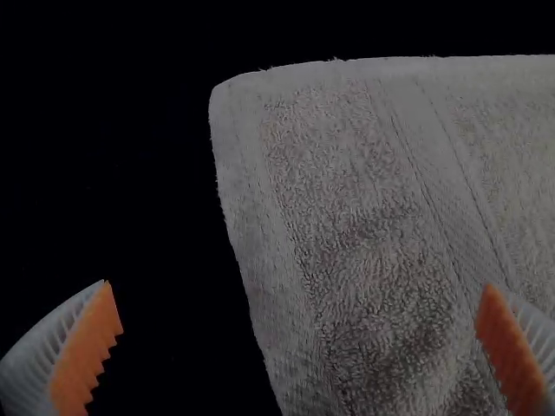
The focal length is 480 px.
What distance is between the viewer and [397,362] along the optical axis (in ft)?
0.45

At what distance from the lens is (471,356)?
140mm

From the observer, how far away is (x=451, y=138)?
0.562 feet

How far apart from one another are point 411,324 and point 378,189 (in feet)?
0.15

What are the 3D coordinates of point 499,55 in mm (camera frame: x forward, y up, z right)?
(192, 74, 91)

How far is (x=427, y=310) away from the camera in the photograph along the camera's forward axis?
0.15 metres

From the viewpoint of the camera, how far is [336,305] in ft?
0.47

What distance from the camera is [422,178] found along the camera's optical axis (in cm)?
16.4

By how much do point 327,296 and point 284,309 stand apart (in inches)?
0.55

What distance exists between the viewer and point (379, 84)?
0.585ft

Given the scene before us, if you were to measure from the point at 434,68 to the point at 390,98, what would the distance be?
0.093 feet

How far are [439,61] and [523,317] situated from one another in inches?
4.85

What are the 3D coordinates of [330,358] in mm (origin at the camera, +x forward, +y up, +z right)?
(138, -43, 8)

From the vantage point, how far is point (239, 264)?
14.8cm

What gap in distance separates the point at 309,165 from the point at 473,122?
0.227 feet

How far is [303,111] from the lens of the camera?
6.74 inches

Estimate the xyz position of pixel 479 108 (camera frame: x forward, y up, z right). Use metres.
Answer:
(0.178, 0.044, 0.072)
